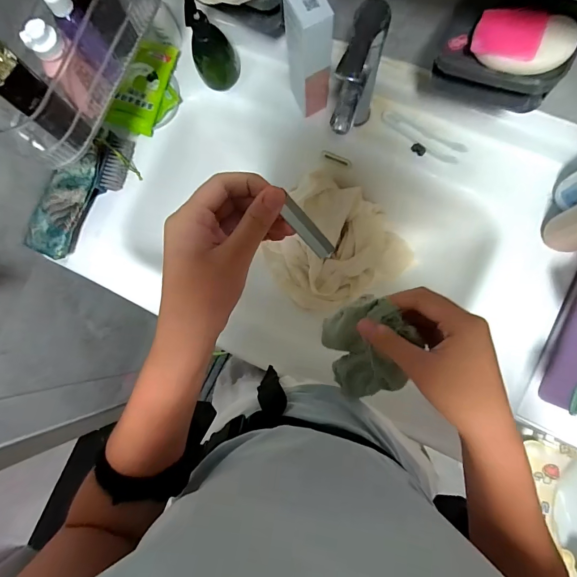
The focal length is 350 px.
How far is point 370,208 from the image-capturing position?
0.67m

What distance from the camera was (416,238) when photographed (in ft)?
2.12

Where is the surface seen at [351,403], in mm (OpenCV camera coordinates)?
(72, 133, 407)

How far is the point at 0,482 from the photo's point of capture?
1331 mm

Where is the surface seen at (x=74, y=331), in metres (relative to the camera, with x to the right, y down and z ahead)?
(-0.455, 0.093, 0.732)

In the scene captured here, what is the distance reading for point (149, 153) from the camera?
62.2cm

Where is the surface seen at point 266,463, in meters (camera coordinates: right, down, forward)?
(-0.018, 0.142, 0.281)

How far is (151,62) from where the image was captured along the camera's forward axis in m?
0.61

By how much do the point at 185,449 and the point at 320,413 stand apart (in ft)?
0.52

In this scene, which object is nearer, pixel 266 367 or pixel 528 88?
pixel 528 88

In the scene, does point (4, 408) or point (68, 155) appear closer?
point (68, 155)

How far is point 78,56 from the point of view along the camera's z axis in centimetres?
40.0

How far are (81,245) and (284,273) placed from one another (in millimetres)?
367

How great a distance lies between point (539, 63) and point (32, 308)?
0.81m

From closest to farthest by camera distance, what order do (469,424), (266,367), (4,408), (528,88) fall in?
1. (469,424)
2. (528,88)
3. (266,367)
4. (4,408)

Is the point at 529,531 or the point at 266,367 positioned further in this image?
the point at 266,367

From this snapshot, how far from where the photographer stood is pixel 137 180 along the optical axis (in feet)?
2.03

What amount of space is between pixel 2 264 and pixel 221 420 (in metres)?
0.45

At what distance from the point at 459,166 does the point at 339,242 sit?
0.22 m

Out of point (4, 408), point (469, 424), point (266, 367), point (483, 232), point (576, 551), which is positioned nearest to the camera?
point (469, 424)

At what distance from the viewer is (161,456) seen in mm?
265

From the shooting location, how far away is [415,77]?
54.8 centimetres

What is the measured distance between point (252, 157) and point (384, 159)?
0.760 ft
